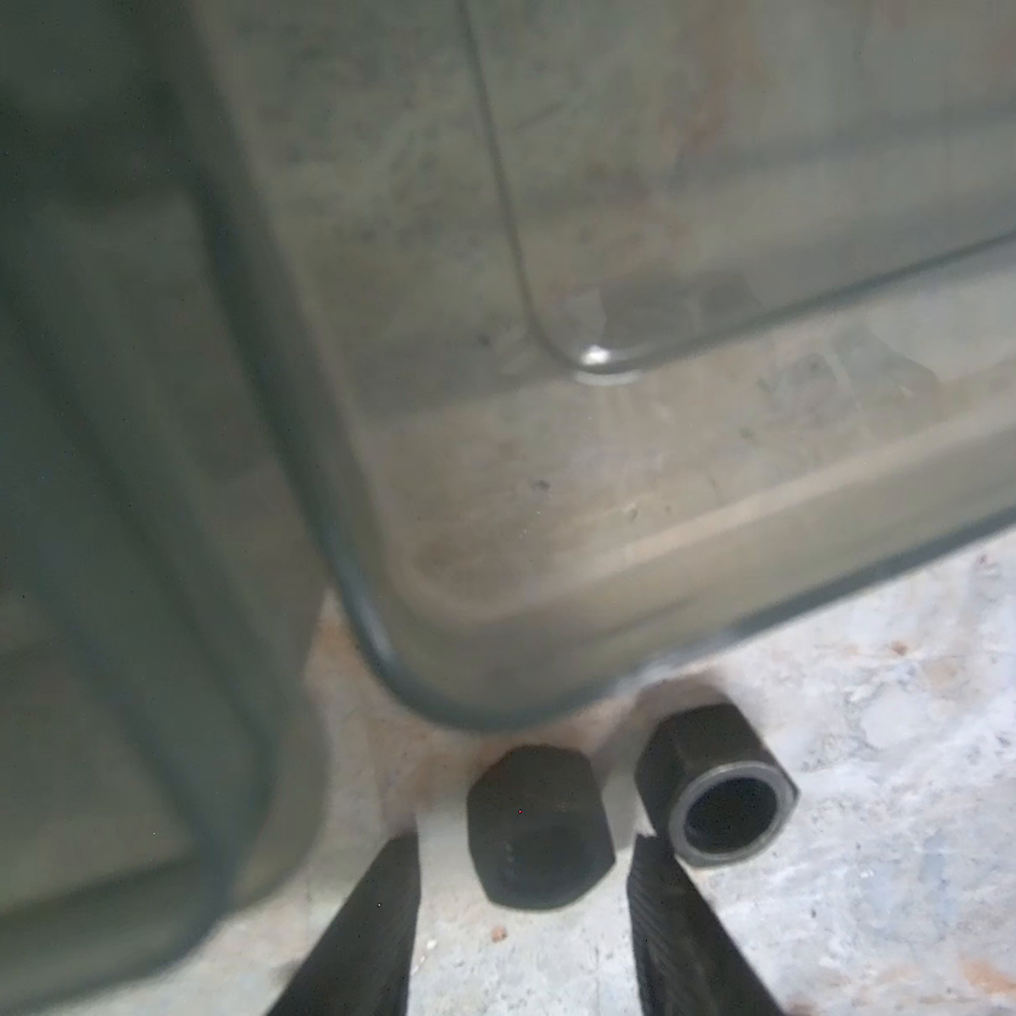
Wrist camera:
Input: Grasp planning: width of the black hex nut seen at column 538, row 823, in centimetres? Round it. Format: JSON
Output: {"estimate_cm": 2}
Input: If I'm looking through this camera, how far away is the black hex nut seen at column 538, row 823, in centimetres? Round it. Format: JSON
Output: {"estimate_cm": 8}
